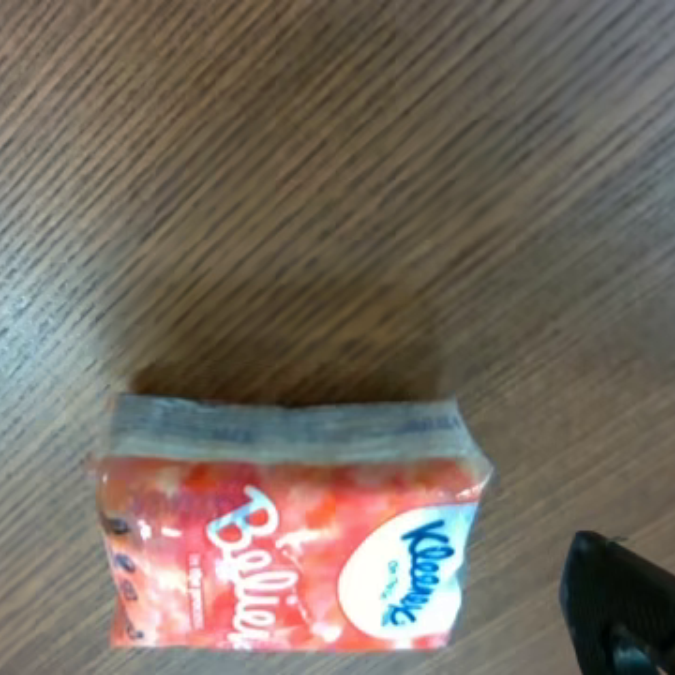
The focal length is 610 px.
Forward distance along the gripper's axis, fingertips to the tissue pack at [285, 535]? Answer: That'd be 1.0 centimeters.
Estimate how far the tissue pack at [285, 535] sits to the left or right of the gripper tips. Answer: Around 0.3 centimeters right.
